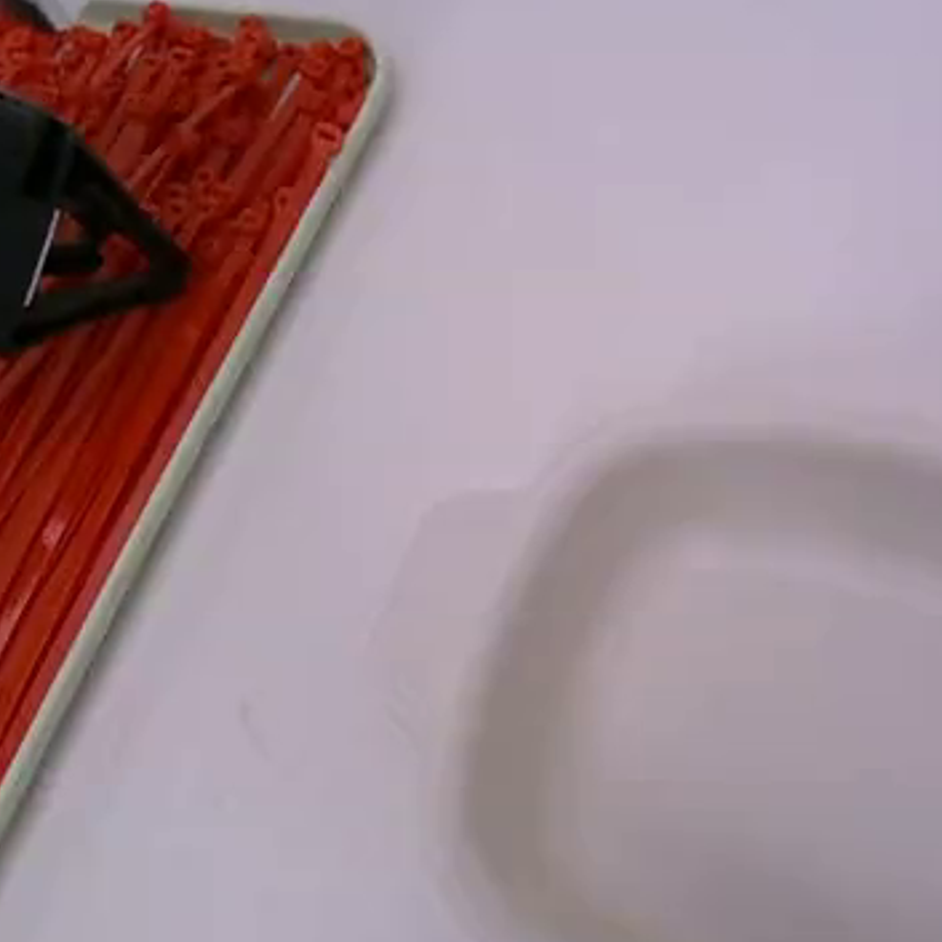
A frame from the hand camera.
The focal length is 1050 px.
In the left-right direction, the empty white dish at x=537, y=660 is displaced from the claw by 0.6 in to the right.
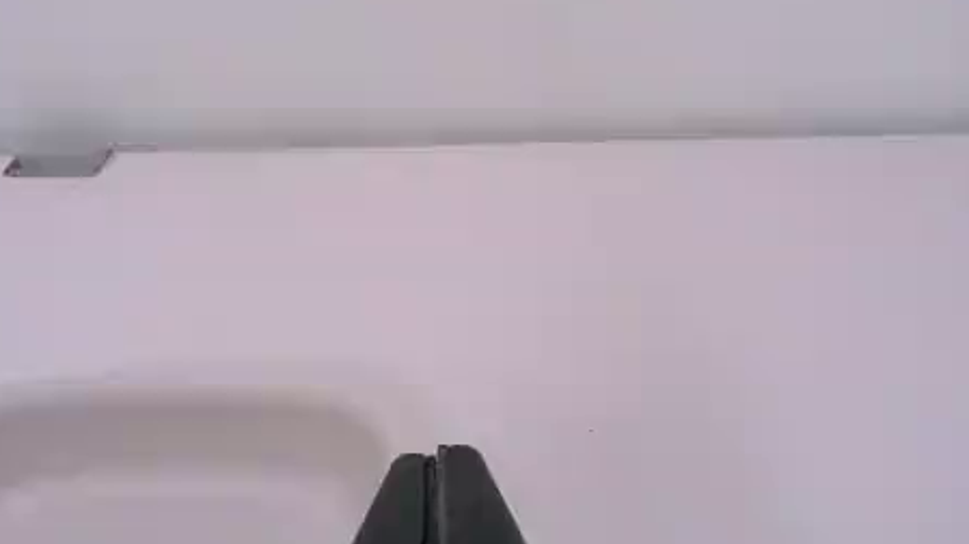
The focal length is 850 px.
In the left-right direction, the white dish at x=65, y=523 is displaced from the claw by 5.6 in to the left.
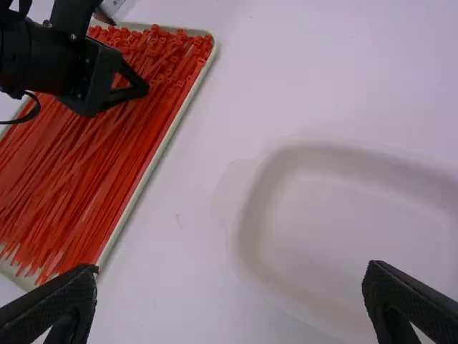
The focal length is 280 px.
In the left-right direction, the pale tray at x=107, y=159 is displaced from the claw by 5.7 in to the left.
